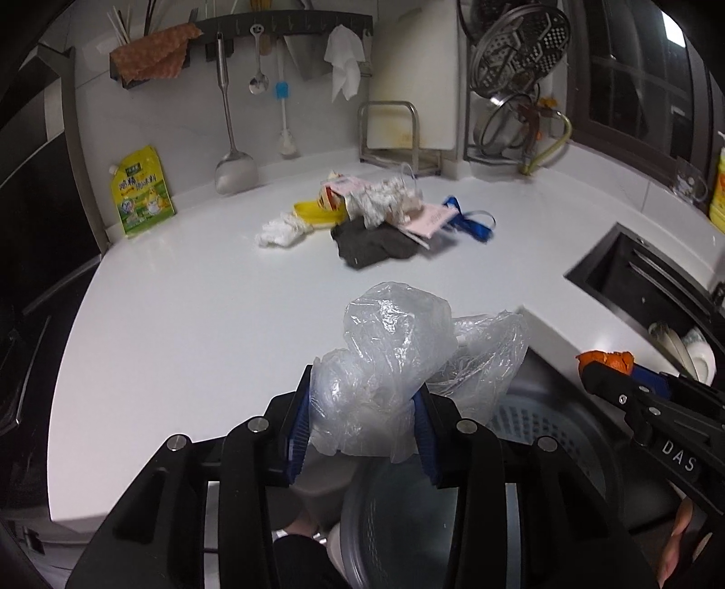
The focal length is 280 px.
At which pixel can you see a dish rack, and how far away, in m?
(512, 91), 0.374 m

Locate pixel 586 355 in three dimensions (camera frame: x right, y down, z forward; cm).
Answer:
(14.3, 3.4, 13.3)

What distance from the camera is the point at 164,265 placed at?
0.32m

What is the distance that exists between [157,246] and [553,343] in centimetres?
56.3

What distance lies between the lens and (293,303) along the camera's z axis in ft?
0.79

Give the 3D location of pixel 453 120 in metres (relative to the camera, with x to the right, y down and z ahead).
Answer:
(0.164, -0.330, 0.403)

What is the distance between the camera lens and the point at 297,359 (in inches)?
7.64

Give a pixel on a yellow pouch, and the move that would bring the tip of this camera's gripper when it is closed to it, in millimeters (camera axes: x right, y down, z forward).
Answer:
(141, 195), offset (-462, -260, 279)

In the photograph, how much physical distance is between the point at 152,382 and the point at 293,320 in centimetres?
13.6

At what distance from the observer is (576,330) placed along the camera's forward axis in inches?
7.85

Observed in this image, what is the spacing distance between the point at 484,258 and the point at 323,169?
0.50 m

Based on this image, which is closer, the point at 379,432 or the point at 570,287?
the point at 379,432

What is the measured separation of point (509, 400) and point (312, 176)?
572mm

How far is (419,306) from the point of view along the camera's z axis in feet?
0.38

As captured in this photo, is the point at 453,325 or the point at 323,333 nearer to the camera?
the point at 453,325

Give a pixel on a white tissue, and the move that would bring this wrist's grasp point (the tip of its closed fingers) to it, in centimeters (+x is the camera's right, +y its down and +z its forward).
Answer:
[281,234], offset (-9.6, -11.8, 18.5)

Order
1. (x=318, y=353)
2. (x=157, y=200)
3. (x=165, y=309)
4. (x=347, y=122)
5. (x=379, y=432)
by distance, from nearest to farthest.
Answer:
(x=379, y=432) → (x=318, y=353) → (x=165, y=309) → (x=157, y=200) → (x=347, y=122)

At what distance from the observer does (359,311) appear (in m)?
0.12

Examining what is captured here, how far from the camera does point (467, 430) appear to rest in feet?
0.23

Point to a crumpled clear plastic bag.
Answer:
[399,354]

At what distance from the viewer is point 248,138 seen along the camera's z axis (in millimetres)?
501
